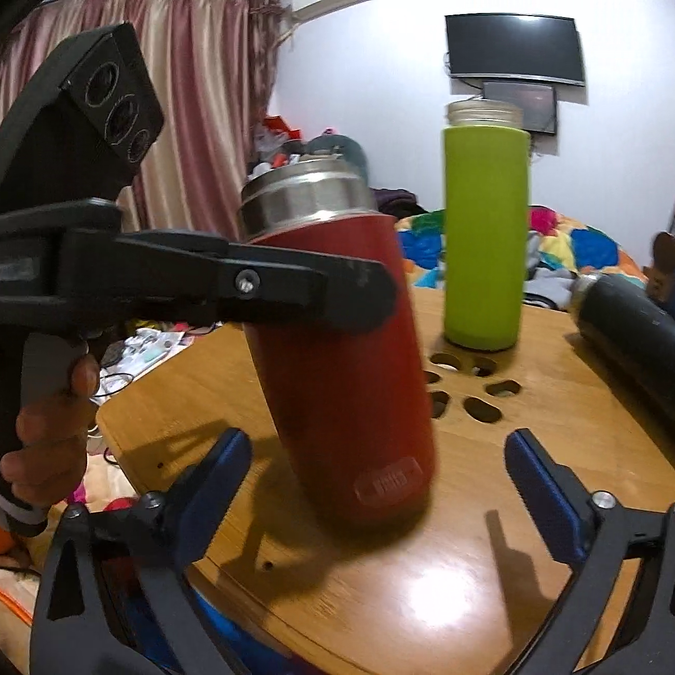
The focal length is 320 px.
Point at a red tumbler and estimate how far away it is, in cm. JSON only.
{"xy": [346, 363], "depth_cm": 9.1}
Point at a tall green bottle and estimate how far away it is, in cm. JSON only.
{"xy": [483, 228], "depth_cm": 19.5}
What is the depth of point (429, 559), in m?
0.108
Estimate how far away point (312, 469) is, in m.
0.104
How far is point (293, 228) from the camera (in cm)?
8.1
